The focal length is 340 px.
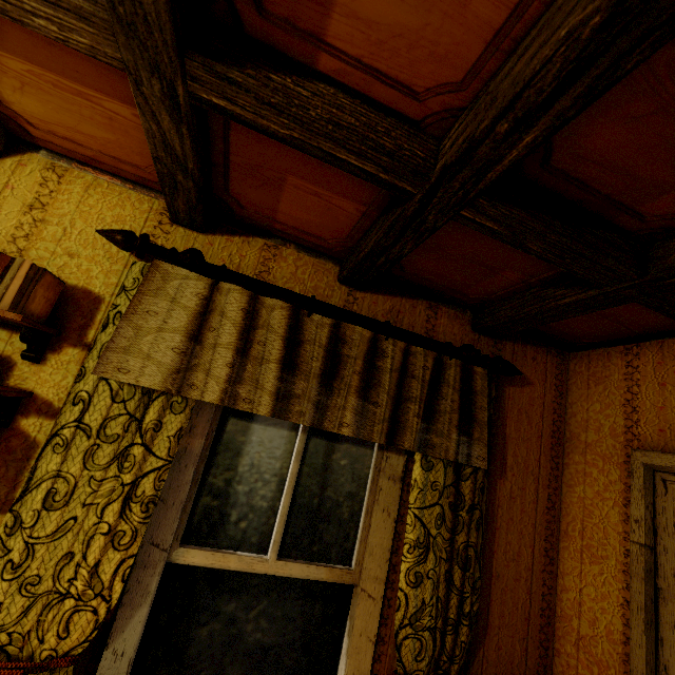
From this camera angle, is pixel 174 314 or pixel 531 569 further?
pixel 531 569

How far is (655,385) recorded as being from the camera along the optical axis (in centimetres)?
171

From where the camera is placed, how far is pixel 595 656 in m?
1.61

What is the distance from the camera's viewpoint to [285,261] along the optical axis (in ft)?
5.64

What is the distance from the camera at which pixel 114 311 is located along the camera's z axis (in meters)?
1.31

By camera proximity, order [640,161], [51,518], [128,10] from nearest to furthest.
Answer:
1. [128,10]
2. [640,161]
3. [51,518]

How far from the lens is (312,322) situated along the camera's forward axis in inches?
58.7

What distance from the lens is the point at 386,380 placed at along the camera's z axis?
1529mm

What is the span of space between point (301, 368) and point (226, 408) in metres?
0.44

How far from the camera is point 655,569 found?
1.49 meters

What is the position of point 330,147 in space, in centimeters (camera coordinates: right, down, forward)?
(-2, -54, 96)

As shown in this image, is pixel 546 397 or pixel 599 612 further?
pixel 546 397

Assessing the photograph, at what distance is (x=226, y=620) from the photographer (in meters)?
1.41

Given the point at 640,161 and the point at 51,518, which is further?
the point at 51,518

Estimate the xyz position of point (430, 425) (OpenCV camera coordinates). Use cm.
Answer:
(44, 42, 159)

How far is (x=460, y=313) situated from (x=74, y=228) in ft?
6.45

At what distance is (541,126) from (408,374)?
42.1 inches

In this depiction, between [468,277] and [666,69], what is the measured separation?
1.01 m

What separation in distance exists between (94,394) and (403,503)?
1.43 m

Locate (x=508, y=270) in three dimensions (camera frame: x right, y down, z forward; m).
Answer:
(0.78, -0.31, 1.54)

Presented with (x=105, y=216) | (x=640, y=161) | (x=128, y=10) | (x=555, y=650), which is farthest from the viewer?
(x=555, y=650)

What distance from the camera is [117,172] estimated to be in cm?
151

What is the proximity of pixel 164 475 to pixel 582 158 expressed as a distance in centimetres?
171
